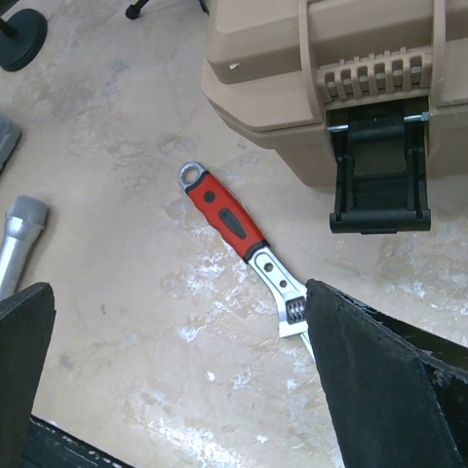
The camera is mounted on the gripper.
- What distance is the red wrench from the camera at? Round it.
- 16 inches
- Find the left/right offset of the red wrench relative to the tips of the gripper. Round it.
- right by 2 inches
